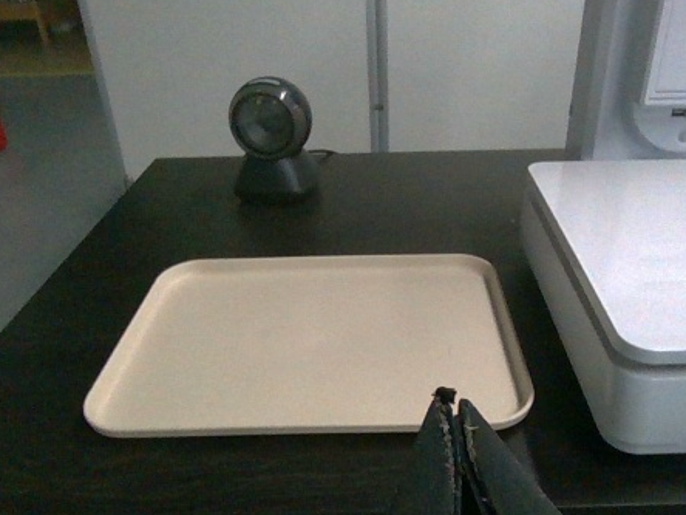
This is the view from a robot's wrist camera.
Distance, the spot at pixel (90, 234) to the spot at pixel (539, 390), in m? 0.500
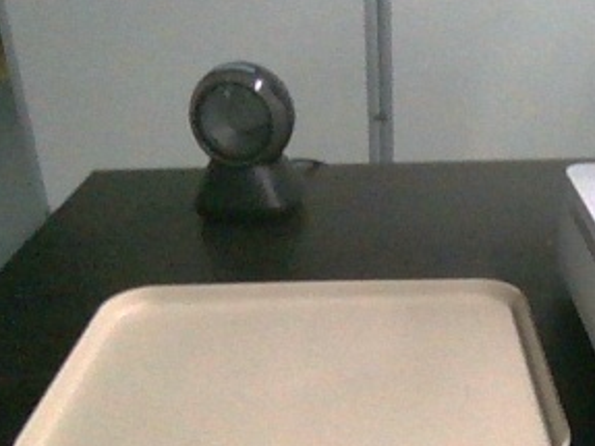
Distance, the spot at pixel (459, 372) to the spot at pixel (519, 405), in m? 0.051
